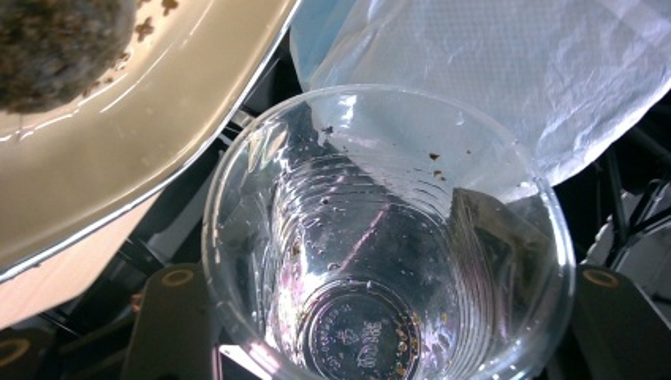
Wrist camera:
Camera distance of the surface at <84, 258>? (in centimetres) about 37.8 cm
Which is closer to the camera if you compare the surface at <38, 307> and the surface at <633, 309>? the surface at <633, 309>
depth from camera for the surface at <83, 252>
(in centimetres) about 36.7 cm
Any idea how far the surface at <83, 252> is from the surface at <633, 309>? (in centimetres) about 44.9 cm
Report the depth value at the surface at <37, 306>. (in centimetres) about 35.6 cm
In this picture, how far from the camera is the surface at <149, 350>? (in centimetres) about 5.5 cm
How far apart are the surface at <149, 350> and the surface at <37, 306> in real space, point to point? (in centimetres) about 42.3 cm
